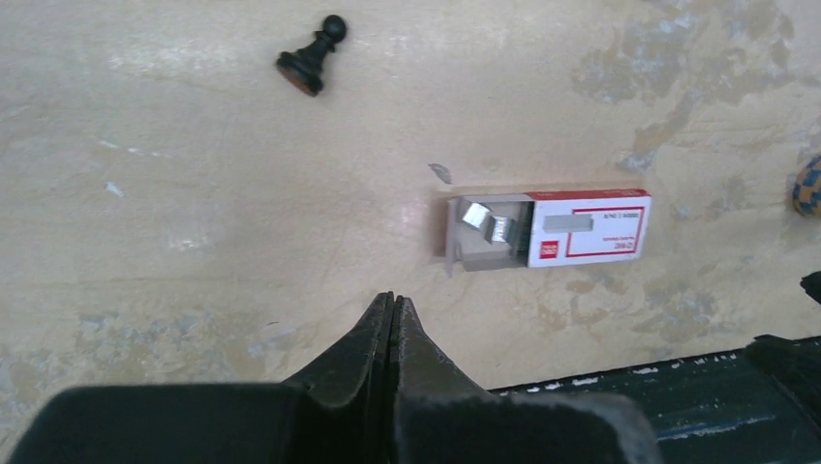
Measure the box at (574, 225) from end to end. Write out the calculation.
True span ~ 10.9 cm
Opposite edges: (447, 235), (648, 220)
Apparent span = sqrt((648 - 447)**2 + (235 - 220)**2) = 202 px
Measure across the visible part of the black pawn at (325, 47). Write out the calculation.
True span ~ 3.2 cm
Opposite edges: (291, 81), (346, 27)
Apparent span = sqrt((346 - 291)**2 + (81 - 27)**2) = 77 px
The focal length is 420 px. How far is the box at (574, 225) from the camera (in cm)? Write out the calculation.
Distance = focal length * true span / apparent span = 420 * 10.9 / 202 = 22.7 cm
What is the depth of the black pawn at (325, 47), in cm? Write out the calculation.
Distance = focal length * true span / apparent span = 420 * 3.2 / 77 = 17.5 cm
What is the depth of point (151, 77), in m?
0.168
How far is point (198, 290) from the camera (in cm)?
20.3
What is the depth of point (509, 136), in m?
0.207
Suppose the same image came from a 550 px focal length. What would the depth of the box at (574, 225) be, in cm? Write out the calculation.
Distance = focal length * true span / apparent span = 550 * 10.9 / 202 = 29.7 cm
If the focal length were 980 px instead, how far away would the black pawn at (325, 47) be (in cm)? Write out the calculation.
Distance = focal length * true span / apparent span = 980 * 3.2 / 77 = 40.7 cm
